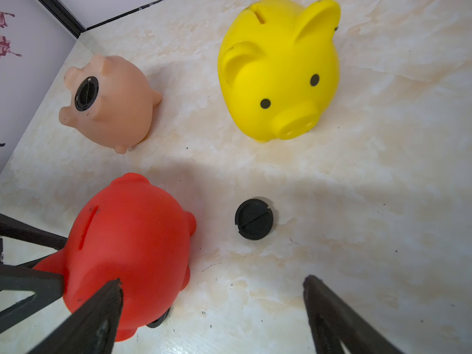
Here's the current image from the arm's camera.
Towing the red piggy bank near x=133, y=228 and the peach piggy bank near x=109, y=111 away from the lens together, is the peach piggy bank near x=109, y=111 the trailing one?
no
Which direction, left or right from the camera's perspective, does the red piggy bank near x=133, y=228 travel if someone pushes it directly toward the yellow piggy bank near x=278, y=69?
right
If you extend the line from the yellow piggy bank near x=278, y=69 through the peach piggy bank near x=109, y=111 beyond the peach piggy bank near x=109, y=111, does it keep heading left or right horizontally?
left
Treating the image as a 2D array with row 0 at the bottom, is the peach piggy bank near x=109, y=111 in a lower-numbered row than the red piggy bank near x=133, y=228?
no
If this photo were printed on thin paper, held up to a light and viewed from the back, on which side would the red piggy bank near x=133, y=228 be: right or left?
right
